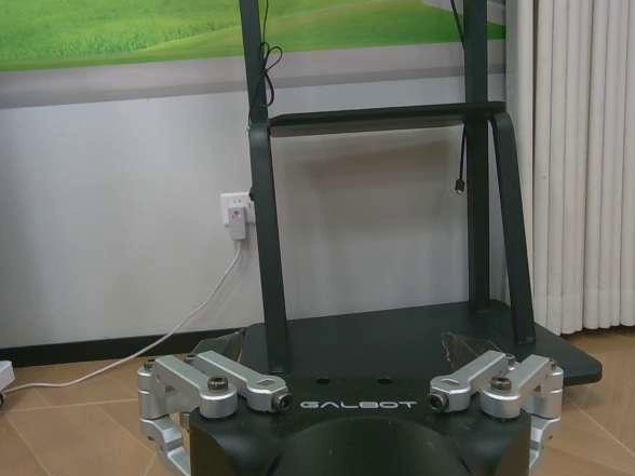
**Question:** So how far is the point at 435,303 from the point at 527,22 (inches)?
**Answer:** 28.8 in

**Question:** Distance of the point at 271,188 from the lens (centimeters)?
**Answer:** 84.3 cm

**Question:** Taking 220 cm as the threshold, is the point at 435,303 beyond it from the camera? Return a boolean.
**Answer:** false

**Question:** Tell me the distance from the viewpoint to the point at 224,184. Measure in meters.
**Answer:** 1.102 m

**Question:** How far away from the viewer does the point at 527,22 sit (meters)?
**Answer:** 0.944 m

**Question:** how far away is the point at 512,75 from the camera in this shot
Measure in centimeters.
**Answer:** 100.1 cm

